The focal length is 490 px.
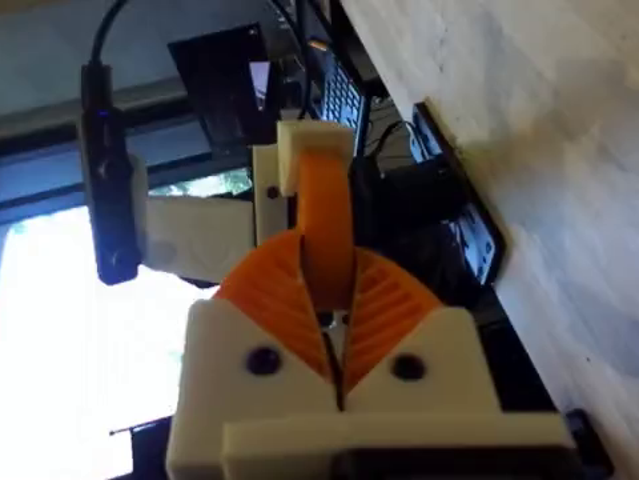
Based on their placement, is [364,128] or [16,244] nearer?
[364,128]

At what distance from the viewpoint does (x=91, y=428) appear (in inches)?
110.64

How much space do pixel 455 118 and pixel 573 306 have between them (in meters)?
0.199

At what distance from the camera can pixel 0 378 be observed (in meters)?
2.867

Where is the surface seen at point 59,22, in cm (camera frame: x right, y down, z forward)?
(-145.7, -122.2, 274.5)

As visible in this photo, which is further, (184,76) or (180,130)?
(180,130)

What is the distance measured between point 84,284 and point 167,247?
309.4cm

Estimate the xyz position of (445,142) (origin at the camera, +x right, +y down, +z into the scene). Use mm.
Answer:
(125, -97, 479)

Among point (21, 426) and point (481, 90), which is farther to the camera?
point (21, 426)

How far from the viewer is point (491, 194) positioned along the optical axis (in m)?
0.407

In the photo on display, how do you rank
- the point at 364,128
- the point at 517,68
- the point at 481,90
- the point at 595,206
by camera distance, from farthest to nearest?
the point at 364,128, the point at 481,90, the point at 517,68, the point at 595,206

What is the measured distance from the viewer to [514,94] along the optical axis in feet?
1.081

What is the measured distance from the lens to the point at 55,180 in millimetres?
3317

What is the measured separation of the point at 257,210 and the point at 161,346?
9.616 feet

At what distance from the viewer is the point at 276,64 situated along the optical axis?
2164mm

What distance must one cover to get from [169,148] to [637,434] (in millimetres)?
3381

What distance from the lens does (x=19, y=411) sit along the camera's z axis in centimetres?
281.8

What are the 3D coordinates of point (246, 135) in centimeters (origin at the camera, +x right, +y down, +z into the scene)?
(-37.6, -54.4, 253.4)

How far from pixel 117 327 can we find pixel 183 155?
1.208 metres

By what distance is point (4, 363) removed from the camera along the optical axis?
2.898m

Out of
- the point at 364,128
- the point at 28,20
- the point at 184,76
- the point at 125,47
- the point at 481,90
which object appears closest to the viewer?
the point at 481,90

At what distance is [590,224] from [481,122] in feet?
0.467

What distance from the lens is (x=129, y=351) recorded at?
2976 mm
